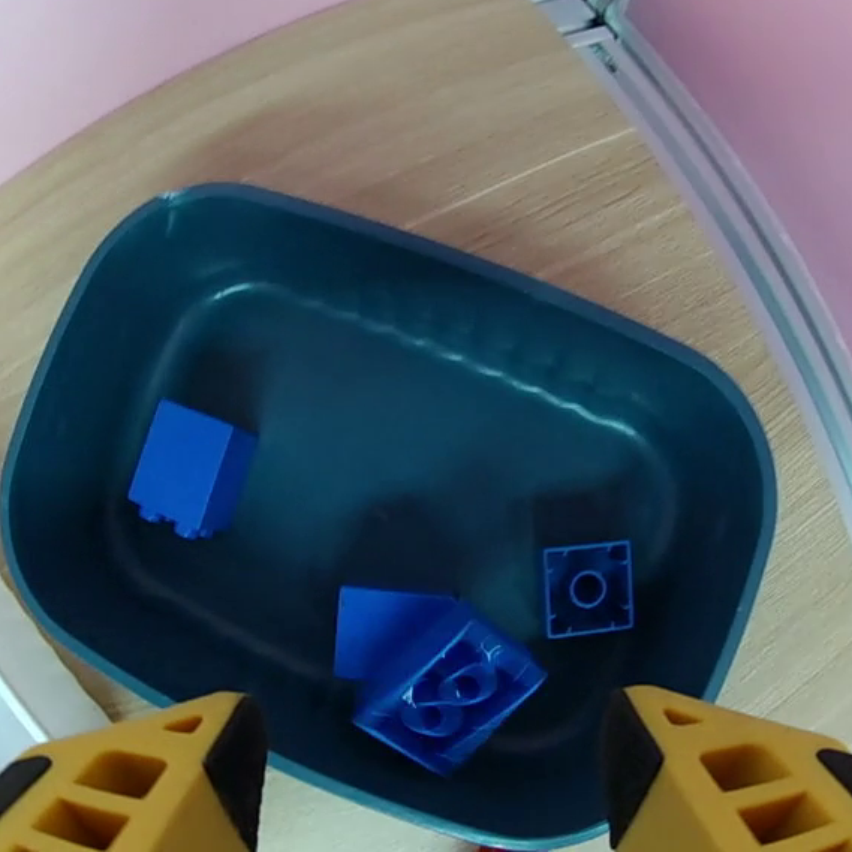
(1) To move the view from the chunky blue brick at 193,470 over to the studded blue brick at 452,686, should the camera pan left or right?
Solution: right
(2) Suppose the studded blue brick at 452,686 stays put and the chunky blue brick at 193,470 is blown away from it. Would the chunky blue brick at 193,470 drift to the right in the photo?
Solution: no
